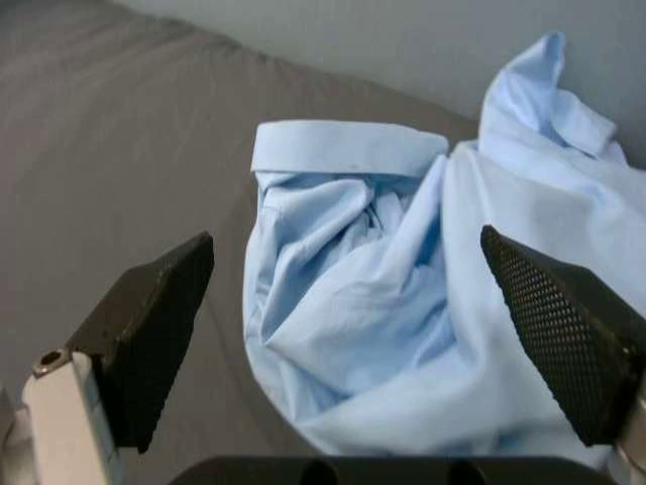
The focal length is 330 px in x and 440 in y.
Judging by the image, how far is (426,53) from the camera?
500 mm

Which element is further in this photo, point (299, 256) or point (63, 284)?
point (63, 284)

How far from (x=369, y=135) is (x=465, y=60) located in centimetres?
23.9

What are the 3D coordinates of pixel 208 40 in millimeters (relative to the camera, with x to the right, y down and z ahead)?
(-231, -314, 680)

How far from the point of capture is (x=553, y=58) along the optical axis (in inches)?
16.16

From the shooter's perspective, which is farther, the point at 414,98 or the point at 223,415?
the point at 414,98

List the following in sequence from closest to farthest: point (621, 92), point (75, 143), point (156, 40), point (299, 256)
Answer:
point (299, 256), point (621, 92), point (75, 143), point (156, 40)

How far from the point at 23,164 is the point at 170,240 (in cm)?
31.1

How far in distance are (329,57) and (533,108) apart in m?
0.339

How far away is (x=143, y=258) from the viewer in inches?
15.95

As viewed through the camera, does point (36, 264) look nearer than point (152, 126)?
Yes

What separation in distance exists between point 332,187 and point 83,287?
0.318m

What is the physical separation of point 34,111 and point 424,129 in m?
0.674

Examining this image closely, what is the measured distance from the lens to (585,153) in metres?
0.371

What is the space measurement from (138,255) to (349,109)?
34.0 cm

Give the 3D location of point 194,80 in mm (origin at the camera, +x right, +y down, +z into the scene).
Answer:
(-229, -223, 599)

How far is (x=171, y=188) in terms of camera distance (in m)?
0.458

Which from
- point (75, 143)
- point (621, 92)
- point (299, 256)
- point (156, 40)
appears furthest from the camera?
point (156, 40)

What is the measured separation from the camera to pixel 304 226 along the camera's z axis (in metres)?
0.317

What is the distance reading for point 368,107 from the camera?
52.3cm

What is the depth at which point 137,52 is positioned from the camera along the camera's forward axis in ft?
2.211

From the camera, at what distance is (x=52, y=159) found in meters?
0.513

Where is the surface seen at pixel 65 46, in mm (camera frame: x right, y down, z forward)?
(-554, -319, 710)
